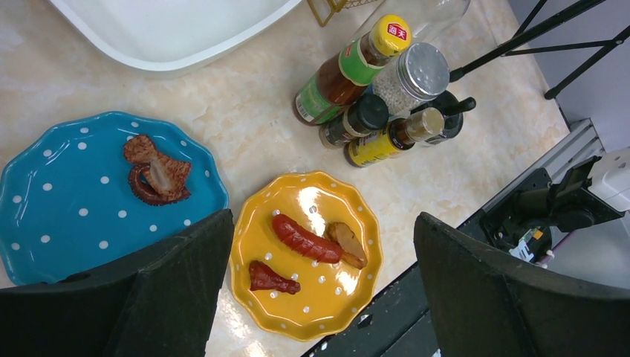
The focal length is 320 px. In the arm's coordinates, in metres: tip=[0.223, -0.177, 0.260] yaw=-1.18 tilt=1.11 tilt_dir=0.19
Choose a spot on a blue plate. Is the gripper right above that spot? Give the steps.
Blue plate: pixel (77, 222)
Going straight down, the gripper lands at: (242, 234)
Offset right in the image ≈ -0.158 m
Offset up in the image ≈ 0.008 m
Image right, in the arm's axes = (cos(yaw), sin(yaw)) = (cos(-1.18), sin(-1.18)) = (0.381, -0.925)
Image up, in the arm's axes = (-sin(yaw), cos(yaw)) = (0.925, 0.381)
Move = offset right × image right + offset up × image up = -0.158 × (0.381, -0.925) + 0.008 × (0.925, 0.381) = (-0.053, 0.149) m
New position = tip + move = (0.223, -0.177) + (-0.053, 0.149) = (0.170, -0.028) m
Length of the move = √((-0.053)² + 0.149²) = 0.158 m
Lined up (within 0.02 m)? 0.158 ≥ 0.02, so no
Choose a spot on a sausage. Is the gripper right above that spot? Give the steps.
Sausage: pixel (316, 248)
Going straight down, the gripper lands at: (242, 234)
Offset right in the image ≈ 0.081 m
Offset up in the image ≈ -0.016 m
Image right, in the arm's axes = (cos(yaw), sin(yaw)) = (cos(-1.18), sin(-1.18)) = (0.381, -0.925)
Image up, in the arm's axes = (-sin(yaw), cos(yaw)) = (0.925, 0.381)
Move = offset right × image right + offset up × image up = 0.081 × (0.381, -0.925) + (-0.016) × (0.925, 0.381) = (0.016, -0.081) m
New position = tip + move = (0.223, -0.177) + (0.016, -0.081) = (0.239, -0.258) m
Length of the move = √(0.016² + (-0.081)²) = 0.083 m
Lined up (within 0.02 m)? 0.083 ≥ 0.02, so no
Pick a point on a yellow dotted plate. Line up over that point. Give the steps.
Yellow dotted plate: pixel (307, 315)
Going straight down, the gripper lands at: (242, 234)
Offset right in the image ≈ 0.082 m
Offset up in the image ≈ -0.094 m
Image right, in the arm's axes = (cos(yaw), sin(yaw)) = (cos(-1.18), sin(-1.18)) = (0.381, -0.925)
Image up, in the arm's axes = (-sin(yaw), cos(yaw)) = (0.925, 0.381)
Move = offset right × image right + offset up × image up = 0.082 × (0.381, -0.925) + (-0.094) × (0.925, 0.381) = (-0.056, -0.112) m
New position = tip + move = (0.223, -0.177) + (-0.056, -0.112) = (0.167, -0.289) m
Length of the move = √((-0.056)² + (-0.112)²) = 0.125 m
Lined up before the move (within 0.02 m)? 0.125 ≥ 0.02, so no
